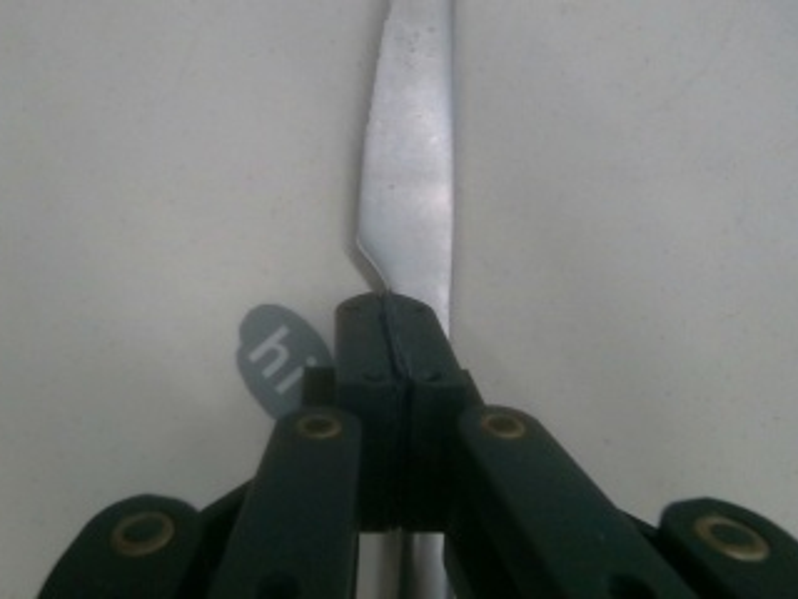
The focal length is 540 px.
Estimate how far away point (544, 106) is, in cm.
12.6
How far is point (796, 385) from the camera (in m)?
0.122
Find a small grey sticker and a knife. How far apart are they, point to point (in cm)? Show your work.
Small grey sticker: pixel (278, 358), depth: about 11.5 cm
Knife: pixel (415, 150), depth: about 12.2 cm
Offset in the image plane: about 5.5 cm
Depth offset = 12.2 - 11.5 = 0.7 cm
Distance = sqrt(offset in the image plane^2 + depth offset^2) = sqrt(5.5^2 + 0.7^2) = 5.5 cm
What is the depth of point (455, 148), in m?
0.123
